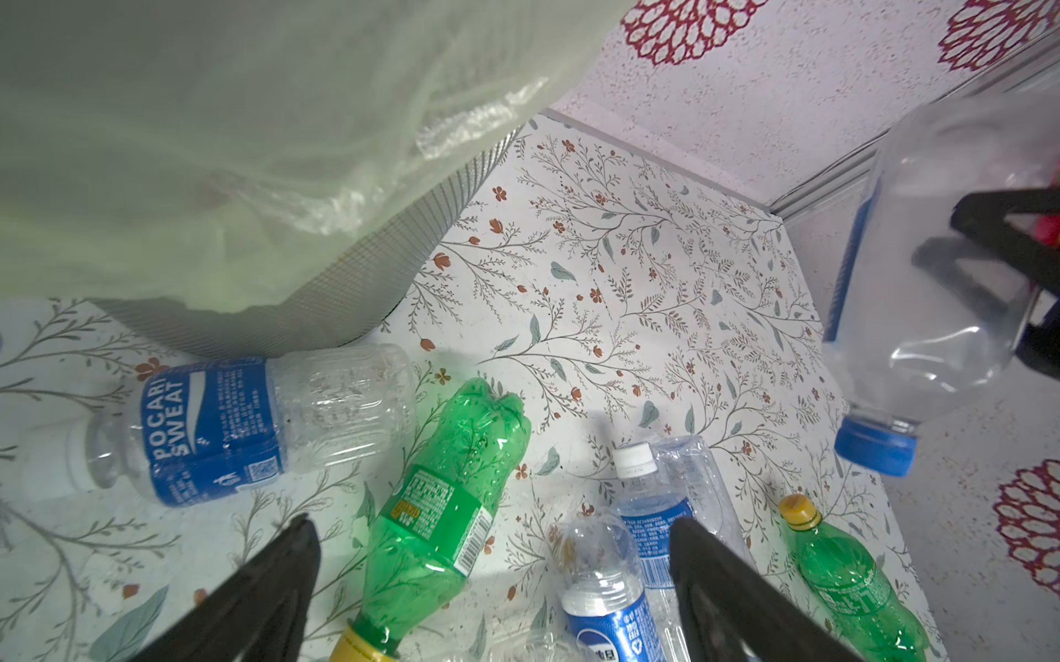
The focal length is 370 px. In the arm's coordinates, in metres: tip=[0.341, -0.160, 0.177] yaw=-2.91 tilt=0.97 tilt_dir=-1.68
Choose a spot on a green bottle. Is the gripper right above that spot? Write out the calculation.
Green bottle: at (453, 487)
Spot straight below the gripper: (403, 521)
Offset right in the image ≈ 0.024 m
Offset up in the image ≈ 0.015 m
Image right, in the arm's axes = (cos(yaw), sin(yaw)) = (cos(-2.91), sin(-2.91)) = (-0.973, -0.230)
Image up, in the arm's axes = (-sin(yaw), cos(yaw)) = (0.230, -0.973)
Move = offset right * image right + offset up * image up = 0.024 * (-0.973, -0.230) + 0.015 * (0.230, -0.973) = (-0.020, -0.020) m
Target = tip + move = (0.341, -0.160) + (-0.020, -0.020) = (0.321, -0.180) m
Length of the move = sqrt((-0.020)^2 + (-0.020)^2) = 0.028 m
Lined up (within 0.02 m)? 0.028 >= 0.02, so no
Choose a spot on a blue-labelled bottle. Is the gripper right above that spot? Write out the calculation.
Blue-labelled bottle: at (229, 423)
Spot straight below the gripper: (403, 521)
Offset right in the image ≈ -0.083 m
Offset up in the image ≈ 0.038 m
Image right, in the arm's axes = (cos(yaw), sin(yaw)) = (cos(-2.91), sin(-2.91)) = (-0.973, -0.230)
Image up, in the arm's axes = (-sin(yaw), cos(yaw)) = (0.230, -0.973)
Move = offset right * image right + offset up * image up = -0.083 * (-0.973, -0.230) + 0.038 * (0.230, -0.973) = (0.089, -0.018) m
Target = tip + move = (0.341, -0.160) + (0.089, -0.018) = (0.430, -0.178) m
Length of the move = sqrt(0.089^2 + (-0.018)^2) = 0.091 m
Lined up (within 0.02 m)? 0.091 >= 0.02, so no
